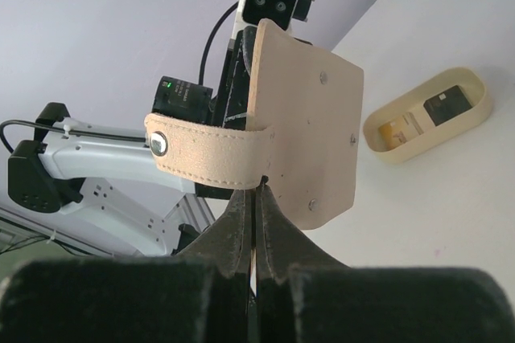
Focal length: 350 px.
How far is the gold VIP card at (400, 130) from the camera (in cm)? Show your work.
Physical span ≈ 6.1 cm
Edges: (383, 139), (417, 122)
Apparent span = sqrt((417 - 383)^2 + (139 - 122)^2) = 38 px
Depth = focal length * physical span / apparent span = 350 * 6.1 / 38 = 56.2 cm
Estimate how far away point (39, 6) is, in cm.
66.3
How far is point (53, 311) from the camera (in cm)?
3.0
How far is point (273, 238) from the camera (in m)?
0.087
